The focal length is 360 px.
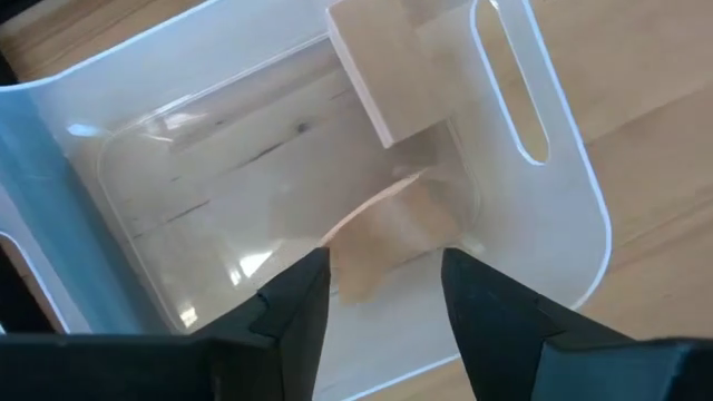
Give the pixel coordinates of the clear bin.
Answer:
(579, 223)

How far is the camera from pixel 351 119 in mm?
182

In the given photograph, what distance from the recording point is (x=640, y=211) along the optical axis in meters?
0.19

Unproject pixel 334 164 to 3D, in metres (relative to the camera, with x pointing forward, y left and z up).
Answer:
(0.185, 0.012, 0.020)

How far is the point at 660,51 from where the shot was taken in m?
0.18

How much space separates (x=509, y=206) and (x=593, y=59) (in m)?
0.08

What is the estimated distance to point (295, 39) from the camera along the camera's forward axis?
0.18 m

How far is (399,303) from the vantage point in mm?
193

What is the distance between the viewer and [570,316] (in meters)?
0.07

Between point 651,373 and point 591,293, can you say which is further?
point 591,293

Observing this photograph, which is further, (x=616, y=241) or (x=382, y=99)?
(x=616, y=241)

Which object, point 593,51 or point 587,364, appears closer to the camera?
point 587,364

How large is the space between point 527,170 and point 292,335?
0.521 feet

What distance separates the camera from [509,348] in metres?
0.07

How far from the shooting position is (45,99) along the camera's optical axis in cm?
17.6

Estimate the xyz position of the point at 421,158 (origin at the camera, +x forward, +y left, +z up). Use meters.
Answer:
(0.184, -0.032, 0.023)

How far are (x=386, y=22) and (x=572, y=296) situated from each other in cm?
16.7

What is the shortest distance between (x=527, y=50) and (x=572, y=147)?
5.4 cm
